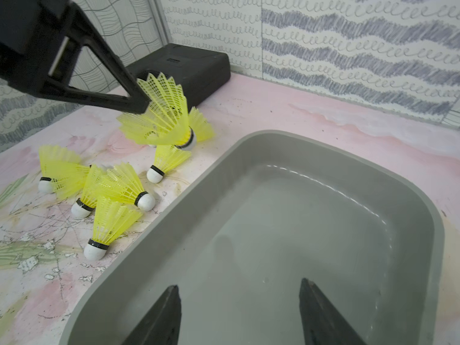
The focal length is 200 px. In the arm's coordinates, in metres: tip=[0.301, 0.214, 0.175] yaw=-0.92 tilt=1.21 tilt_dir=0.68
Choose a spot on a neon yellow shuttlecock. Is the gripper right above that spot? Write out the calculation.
Neon yellow shuttlecock: pixel (116, 216)
Where the gripper would land: (252, 342)
Error right in the picture ≈ -0.178 m
Error up in the picture ≈ 0.126 m
Picture right, in the arm's axes = (cos(yaw), sin(yaw)) = (cos(-0.92), sin(-0.92)) = (0.606, -0.796)
Picture up, in the arm's axes = (-sin(yaw), cos(yaw)) = (0.796, 0.606)
Move = error right · picture right + error up · picture up = -0.178 · (0.606, -0.796) + 0.126 · (0.796, 0.606) = (-0.008, 0.218) m
Target = tip + move = (0.301, 0.214) + (-0.008, 0.218) = (0.293, 0.432) m
Length of the move = √((-0.008)² + 0.218²) = 0.218 m
Lined up (within 0.02 m)? 0.218 ≥ 0.02, so no
